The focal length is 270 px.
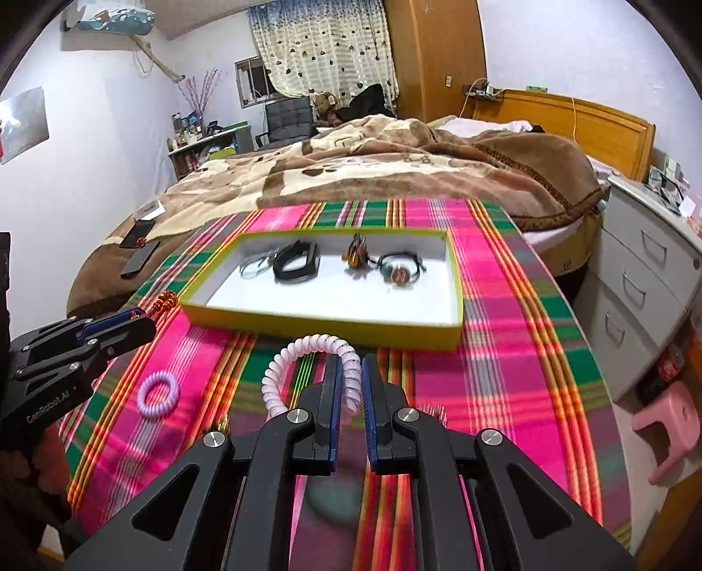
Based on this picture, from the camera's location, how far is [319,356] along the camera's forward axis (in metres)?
0.223

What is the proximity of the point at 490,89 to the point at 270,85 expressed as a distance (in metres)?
2.000

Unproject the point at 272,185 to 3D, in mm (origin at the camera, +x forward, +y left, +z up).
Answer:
(821, 255, 362)

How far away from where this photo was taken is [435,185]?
664 mm

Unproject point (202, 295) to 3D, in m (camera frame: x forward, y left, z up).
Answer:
(0.289, 0.175, -0.001)

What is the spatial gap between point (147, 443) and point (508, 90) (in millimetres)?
2116

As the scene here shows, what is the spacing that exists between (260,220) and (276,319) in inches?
12.29

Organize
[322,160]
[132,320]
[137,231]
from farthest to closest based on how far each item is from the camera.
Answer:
[322,160] → [137,231] → [132,320]

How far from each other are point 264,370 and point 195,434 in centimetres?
8.4

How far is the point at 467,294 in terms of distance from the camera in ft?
0.853

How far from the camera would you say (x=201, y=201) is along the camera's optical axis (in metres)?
0.759

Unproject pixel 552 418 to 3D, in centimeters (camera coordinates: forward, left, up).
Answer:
(14.4, -15.3, -9.3)

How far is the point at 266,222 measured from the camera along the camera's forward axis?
457 mm

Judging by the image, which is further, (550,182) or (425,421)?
(550,182)

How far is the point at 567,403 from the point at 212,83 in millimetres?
3188

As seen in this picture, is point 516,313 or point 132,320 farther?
point 516,313

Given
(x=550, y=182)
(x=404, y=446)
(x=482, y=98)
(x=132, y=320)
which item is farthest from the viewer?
(x=482, y=98)

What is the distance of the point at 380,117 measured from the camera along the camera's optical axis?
1.287m

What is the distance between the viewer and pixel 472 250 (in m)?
0.318

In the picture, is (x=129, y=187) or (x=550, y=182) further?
(x=129, y=187)

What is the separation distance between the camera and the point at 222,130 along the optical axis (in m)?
2.038

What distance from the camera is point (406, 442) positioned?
6.7 centimetres

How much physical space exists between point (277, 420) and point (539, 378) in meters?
0.206
